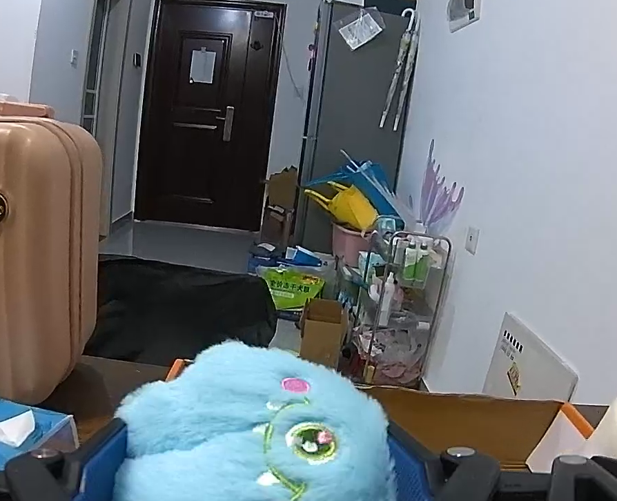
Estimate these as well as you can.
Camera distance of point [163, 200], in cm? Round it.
458 centimeters
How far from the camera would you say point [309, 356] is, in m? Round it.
2.05 meters
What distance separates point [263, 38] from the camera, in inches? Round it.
169 inches
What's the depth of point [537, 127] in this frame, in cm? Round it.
138 centimeters
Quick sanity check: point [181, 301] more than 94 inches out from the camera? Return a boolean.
false
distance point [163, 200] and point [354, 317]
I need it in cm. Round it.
286 centimeters
